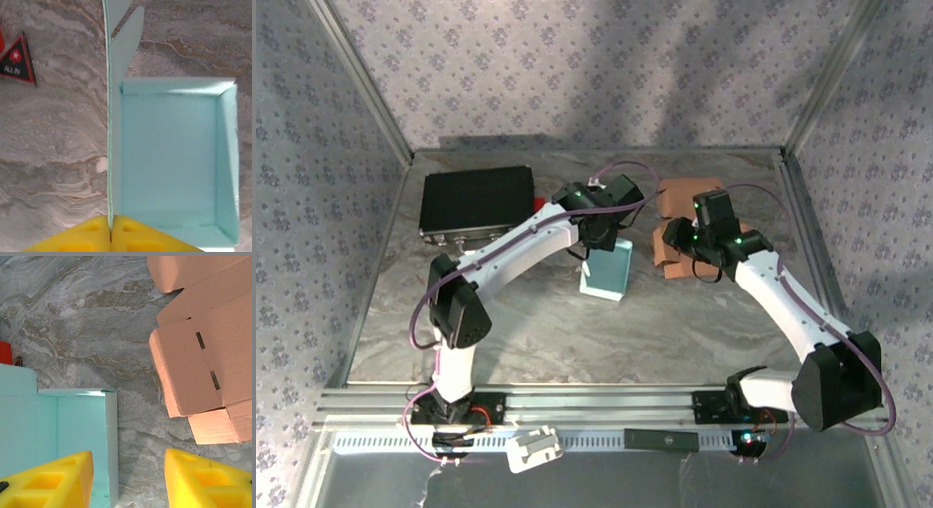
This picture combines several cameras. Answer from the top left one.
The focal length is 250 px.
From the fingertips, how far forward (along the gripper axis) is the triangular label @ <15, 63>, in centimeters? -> 22.7 cm.
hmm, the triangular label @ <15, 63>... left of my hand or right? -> Left.
